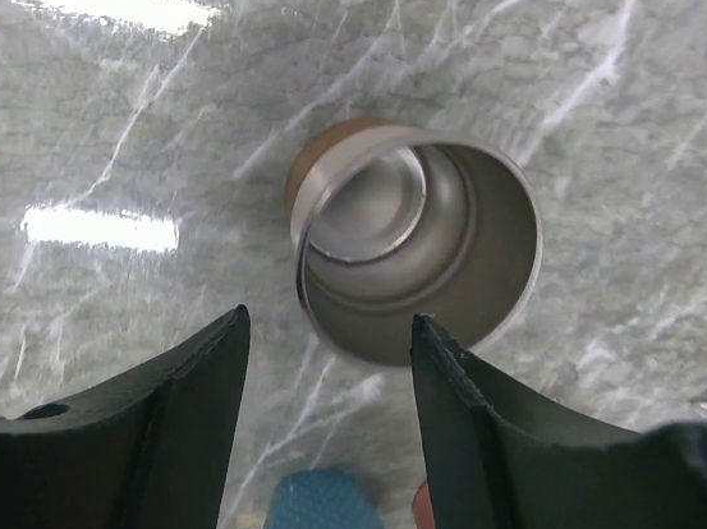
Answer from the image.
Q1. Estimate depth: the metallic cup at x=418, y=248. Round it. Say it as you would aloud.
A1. twenty-one centimetres

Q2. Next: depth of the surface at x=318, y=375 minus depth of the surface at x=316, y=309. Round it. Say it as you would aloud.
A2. ten centimetres

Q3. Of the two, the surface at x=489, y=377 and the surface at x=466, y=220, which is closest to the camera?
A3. the surface at x=489, y=377

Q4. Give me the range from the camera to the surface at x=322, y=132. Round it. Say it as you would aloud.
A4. twenty centimetres

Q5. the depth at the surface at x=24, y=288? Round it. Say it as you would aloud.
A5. twenty-one centimetres

